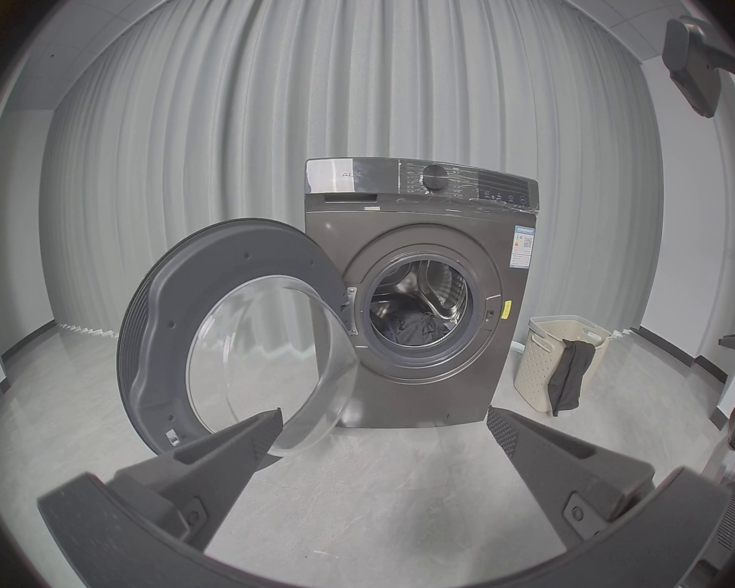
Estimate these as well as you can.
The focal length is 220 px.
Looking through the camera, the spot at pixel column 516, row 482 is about 17 in away.
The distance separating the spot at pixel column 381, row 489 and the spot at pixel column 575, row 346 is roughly 31 in.
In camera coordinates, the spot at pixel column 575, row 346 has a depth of 21 in.
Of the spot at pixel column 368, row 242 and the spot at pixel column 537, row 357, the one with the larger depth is the spot at pixel column 537, row 357.
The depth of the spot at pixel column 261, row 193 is 37 in.
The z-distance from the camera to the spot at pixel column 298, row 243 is 14 in.
